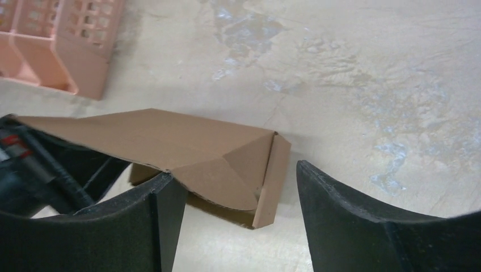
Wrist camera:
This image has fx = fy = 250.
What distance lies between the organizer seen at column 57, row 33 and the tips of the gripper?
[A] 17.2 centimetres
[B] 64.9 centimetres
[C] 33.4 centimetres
[C]
